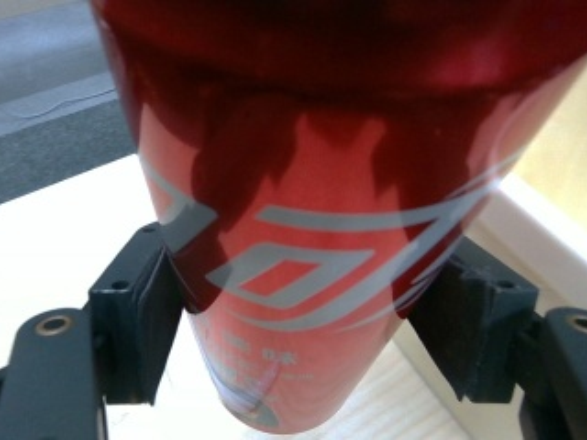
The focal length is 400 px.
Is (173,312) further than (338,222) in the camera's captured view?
Yes

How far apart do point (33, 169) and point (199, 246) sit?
4.627 feet

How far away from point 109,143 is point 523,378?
1406 millimetres

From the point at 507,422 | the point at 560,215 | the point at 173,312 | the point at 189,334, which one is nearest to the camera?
the point at 173,312

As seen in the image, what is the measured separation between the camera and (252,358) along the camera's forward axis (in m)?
0.080

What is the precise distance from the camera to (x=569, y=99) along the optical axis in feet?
0.800

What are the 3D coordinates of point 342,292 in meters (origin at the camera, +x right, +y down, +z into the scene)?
(0.007, 0.011, 0.063)

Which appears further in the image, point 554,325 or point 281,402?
point 281,402

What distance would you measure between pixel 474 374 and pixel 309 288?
0.133ft

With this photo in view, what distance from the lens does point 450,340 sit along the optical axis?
0.085m

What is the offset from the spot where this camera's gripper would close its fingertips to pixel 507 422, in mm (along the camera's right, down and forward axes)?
(98, 86, 77)

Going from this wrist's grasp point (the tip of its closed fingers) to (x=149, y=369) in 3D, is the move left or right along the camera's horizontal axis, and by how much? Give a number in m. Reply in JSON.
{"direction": "left", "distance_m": 0.028}

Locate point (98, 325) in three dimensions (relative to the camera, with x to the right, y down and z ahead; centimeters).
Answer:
(-3.5, 1.9, 6.9)

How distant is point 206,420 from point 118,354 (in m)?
0.175

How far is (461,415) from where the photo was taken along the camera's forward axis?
22.2cm

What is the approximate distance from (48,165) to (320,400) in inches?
54.63

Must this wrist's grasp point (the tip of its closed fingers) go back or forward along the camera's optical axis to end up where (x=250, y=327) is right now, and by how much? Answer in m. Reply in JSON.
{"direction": "back", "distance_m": 0.042}

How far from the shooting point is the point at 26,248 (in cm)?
28.2

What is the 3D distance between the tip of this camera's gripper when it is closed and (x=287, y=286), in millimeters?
53

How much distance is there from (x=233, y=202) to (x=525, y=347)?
5.8 cm

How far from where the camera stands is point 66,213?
30.4 centimetres

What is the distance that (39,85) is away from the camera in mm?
1476

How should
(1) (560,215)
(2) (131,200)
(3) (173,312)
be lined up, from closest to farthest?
(3) (173,312) → (1) (560,215) → (2) (131,200)

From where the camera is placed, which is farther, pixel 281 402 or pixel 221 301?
pixel 281 402

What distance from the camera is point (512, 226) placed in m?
0.131

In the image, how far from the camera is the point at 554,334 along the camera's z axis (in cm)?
6.6

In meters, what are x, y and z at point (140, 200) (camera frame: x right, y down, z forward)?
(-0.125, -0.016, 0.315)
